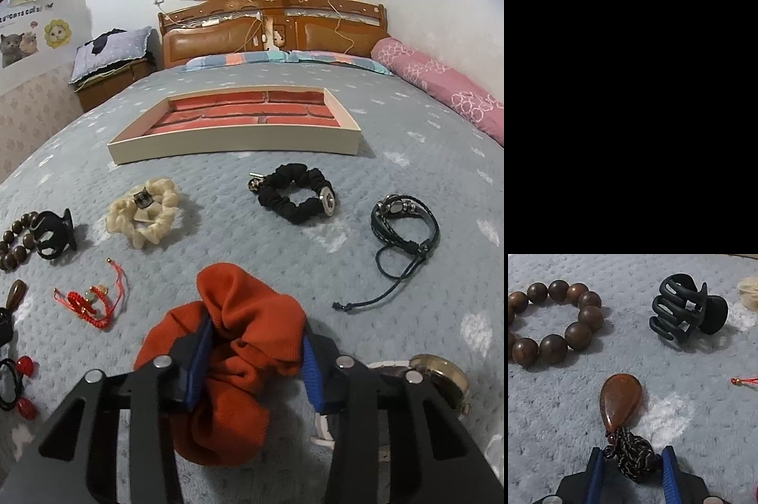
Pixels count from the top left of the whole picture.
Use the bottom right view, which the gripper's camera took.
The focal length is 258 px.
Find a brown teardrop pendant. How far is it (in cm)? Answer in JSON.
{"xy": [620, 400], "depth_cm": 13.9}
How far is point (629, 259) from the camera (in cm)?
24.9
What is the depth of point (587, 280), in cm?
22.3
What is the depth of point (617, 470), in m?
0.12
